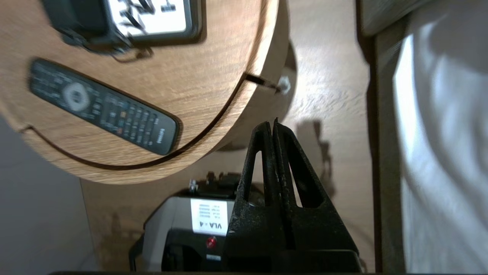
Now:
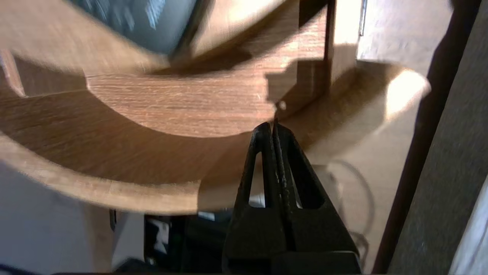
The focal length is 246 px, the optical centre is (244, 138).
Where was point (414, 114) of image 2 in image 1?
[367, 141]
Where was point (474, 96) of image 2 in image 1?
[387, 123]
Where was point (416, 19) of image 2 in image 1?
[346, 74]
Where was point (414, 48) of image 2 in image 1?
[351, 94]
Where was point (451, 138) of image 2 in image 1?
[386, 155]
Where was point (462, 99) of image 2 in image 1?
[384, 126]
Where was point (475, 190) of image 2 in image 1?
[401, 189]
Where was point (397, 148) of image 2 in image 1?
[362, 171]
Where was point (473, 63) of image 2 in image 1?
[382, 100]
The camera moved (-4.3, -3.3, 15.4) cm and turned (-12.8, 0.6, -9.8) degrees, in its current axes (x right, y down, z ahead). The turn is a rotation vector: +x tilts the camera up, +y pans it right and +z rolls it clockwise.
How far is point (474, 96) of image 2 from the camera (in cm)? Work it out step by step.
In image 1: (387, 123)
Lens distortion: too large to triangulate
Depth by eye ≈ 40.5 cm
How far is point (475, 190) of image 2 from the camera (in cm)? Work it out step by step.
In image 1: (401, 189)
Lens distortion: too large to triangulate
Depth by eye ≈ 36.0 cm
